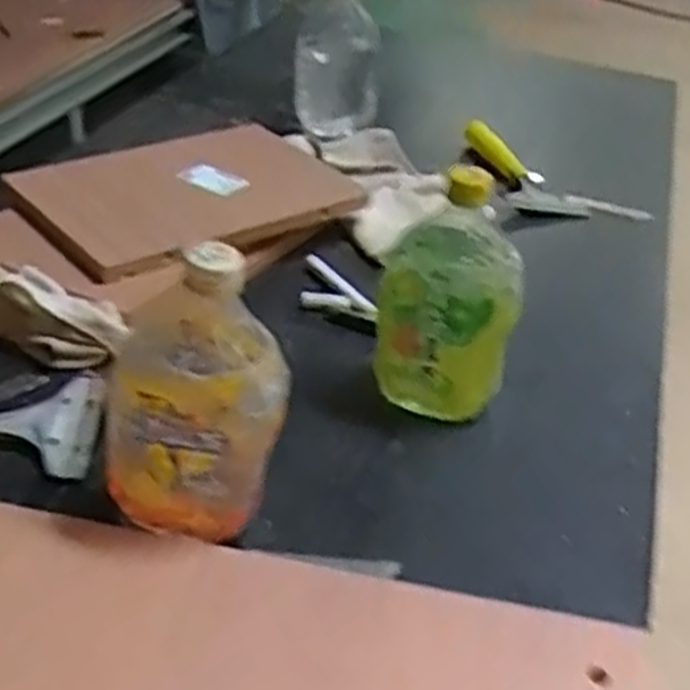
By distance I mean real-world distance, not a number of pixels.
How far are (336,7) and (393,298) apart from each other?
1.994 ft

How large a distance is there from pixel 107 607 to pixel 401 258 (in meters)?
0.315

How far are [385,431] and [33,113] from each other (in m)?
1.947

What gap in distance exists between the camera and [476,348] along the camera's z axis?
0.693m

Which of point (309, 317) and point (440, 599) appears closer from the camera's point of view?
point (440, 599)

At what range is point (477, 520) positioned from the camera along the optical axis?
640mm

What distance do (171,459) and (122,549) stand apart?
0.062m

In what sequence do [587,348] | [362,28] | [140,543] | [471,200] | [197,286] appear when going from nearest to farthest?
[197,286] → [140,543] → [471,200] → [587,348] → [362,28]

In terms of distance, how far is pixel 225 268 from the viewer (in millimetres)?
513

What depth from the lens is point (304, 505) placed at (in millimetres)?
642

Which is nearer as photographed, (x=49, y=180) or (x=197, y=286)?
(x=197, y=286)

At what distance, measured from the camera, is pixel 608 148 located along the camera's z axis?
135.7 cm

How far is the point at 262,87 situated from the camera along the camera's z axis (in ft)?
4.529

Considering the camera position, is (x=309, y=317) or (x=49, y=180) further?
(x=49, y=180)

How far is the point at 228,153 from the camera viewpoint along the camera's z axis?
1.061 m

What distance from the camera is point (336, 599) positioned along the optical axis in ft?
1.739

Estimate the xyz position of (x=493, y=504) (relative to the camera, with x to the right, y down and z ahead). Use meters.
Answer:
(0.105, 0.112, 0.652)

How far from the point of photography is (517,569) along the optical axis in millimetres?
613

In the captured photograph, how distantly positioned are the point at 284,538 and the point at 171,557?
0.090 metres

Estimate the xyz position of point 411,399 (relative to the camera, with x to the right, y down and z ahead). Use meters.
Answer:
(0.051, 0.042, 0.714)

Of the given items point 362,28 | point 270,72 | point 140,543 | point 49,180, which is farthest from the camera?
point 270,72

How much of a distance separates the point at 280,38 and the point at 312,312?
0.641 meters

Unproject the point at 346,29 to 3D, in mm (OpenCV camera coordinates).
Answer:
(3, -378, 1130)
